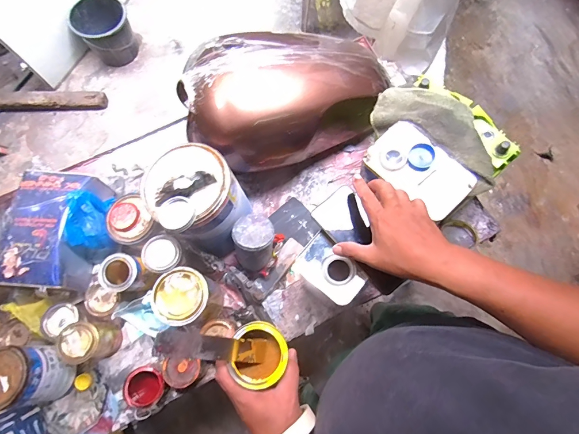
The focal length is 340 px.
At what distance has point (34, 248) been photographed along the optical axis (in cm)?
68.0

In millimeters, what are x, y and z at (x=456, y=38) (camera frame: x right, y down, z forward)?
(892, -954, 1811)

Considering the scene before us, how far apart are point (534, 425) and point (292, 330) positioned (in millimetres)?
550

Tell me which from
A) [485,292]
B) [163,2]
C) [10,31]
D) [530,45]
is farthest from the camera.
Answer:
[163,2]

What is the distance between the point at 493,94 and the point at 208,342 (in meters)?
1.873

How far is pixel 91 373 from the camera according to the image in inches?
27.45

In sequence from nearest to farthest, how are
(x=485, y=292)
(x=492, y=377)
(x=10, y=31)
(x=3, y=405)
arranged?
(x=492, y=377) < (x=485, y=292) < (x=3, y=405) < (x=10, y=31)

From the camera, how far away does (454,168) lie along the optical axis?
1.812 feet

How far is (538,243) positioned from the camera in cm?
145.8

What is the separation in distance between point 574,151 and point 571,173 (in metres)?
0.104

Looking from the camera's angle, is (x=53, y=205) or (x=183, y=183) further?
(x=53, y=205)

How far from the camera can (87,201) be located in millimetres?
700

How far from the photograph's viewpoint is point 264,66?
26.33 inches

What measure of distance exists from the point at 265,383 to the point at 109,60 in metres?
1.926

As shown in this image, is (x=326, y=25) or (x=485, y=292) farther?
(x=326, y=25)

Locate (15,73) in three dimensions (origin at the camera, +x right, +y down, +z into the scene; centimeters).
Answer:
(-149.1, -77.8, 184.5)

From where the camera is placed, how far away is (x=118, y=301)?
27.99 inches

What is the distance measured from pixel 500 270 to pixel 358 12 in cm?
102.1

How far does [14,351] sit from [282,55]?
0.741 metres

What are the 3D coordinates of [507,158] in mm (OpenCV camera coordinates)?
(382, -102, 593)

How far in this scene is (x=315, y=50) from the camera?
705 mm

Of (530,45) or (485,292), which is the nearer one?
(485,292)

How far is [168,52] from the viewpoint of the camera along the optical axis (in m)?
1.836
